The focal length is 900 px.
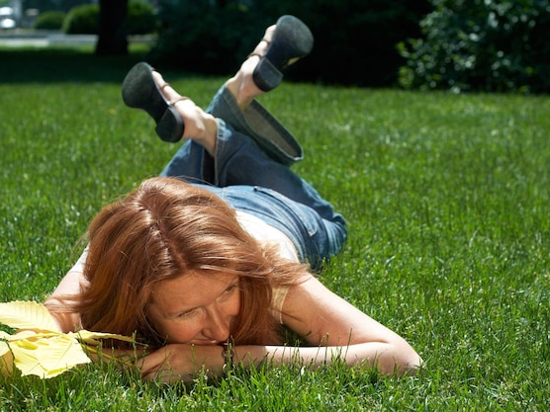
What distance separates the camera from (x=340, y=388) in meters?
2.54

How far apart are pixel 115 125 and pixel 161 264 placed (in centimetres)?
503

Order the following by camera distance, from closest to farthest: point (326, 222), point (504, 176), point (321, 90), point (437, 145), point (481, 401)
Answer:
point (481, 401) < point (326, 222) < point (504, 176) < point (437, 145) < point (321, 90)

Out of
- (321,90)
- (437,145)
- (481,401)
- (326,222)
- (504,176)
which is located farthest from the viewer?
(321,90)

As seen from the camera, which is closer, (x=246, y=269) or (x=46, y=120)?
(x=246, y=269)

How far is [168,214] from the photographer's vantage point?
8.90 ft

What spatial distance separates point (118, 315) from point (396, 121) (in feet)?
18.8

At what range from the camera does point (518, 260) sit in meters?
3.98

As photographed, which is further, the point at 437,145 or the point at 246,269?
the point at 437,145

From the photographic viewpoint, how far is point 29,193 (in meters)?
5.04

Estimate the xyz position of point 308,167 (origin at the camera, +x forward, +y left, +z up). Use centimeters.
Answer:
(588, -22, 25)

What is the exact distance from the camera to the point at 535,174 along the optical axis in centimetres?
583

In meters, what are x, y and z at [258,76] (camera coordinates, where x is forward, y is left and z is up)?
(4.29, 0.08, 0.61)

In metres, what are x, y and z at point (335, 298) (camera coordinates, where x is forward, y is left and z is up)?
(2.87, -0.19, -0.30)

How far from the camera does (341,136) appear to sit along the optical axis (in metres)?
7.14

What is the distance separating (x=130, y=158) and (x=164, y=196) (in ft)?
10.7

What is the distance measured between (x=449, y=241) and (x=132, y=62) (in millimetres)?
13554

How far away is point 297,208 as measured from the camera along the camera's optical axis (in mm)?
3795

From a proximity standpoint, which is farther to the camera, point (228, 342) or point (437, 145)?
point (437, 145)

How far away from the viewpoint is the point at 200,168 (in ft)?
13.7

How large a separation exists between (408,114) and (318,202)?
182 inches

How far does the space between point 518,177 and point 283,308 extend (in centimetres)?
325

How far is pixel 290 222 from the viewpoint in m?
3.66
